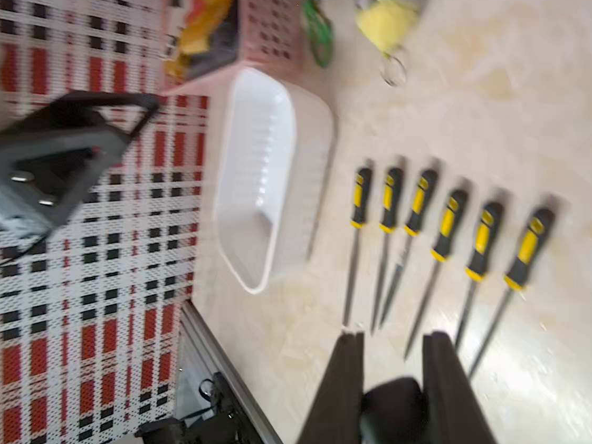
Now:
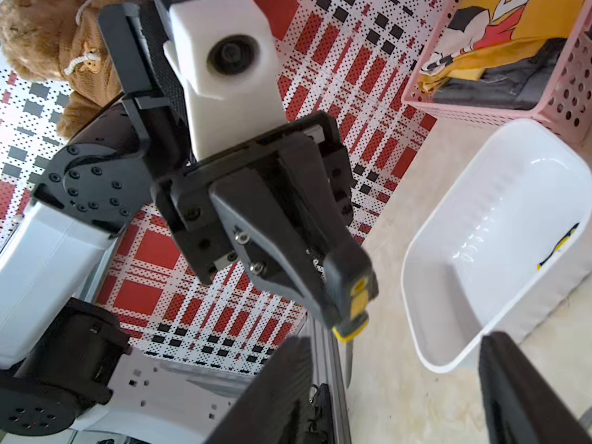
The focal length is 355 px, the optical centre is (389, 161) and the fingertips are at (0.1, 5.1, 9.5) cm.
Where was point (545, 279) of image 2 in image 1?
[294, 177]
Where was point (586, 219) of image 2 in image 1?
[295, 124]
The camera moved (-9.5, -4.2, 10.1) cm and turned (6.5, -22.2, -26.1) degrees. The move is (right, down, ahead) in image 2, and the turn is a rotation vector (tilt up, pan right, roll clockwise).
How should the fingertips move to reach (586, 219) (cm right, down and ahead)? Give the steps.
Same point in image 1: (295, 124)
Lens distortion: small
Without the rotation = (295, 124) rotated by (-6.5, 22.2, 26.1) degrees = (447, 158)
Shift in x = 447 - 586 = -139 px
Pixels from centre = 447 - 389 = 58 px
Depth = (focal length * move right - pixels from centre * move ahead) / shift = (355 * (-9.5) - 58 * 10.1) / (-139) = (-3372.5 - 585.8) / (-139) = -3958.3 / (-139) = 28.5 cm
Right of the camera: about 15.8 cm
Down from the camera: about 4.4 cm
From the fingertips = (right, down, depth) - fingertips = (15.8, 4.4, 28.5) - (0.1, 5.1, 9.5) = (15.7, -0.7, 19.0) cm
Would the fingertips close on that exact spot? no
